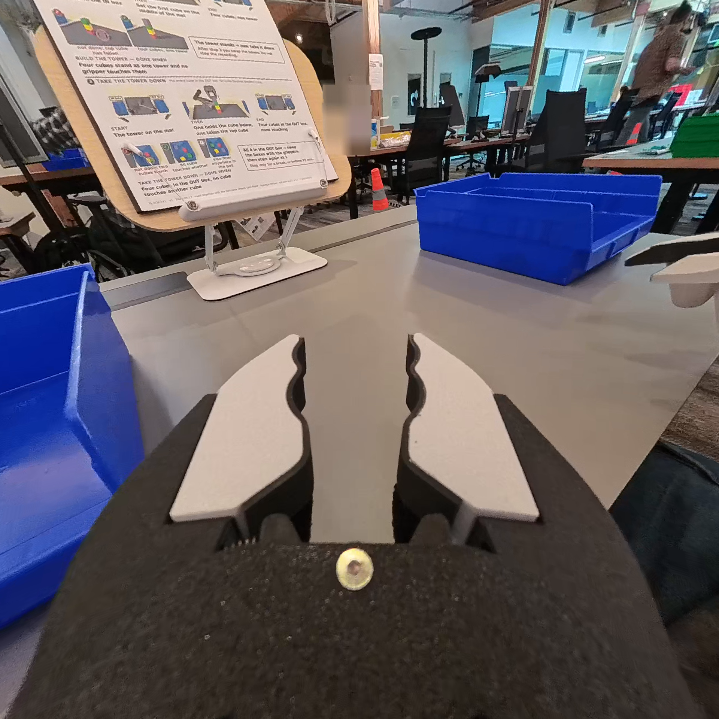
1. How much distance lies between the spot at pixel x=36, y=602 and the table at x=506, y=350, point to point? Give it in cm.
Approx. 36.1 cm.
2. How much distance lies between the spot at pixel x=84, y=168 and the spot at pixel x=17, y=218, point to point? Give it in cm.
Approx. 59.0 cm.
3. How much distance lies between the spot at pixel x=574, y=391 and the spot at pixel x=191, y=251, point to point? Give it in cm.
Approx. 202.7 cm.
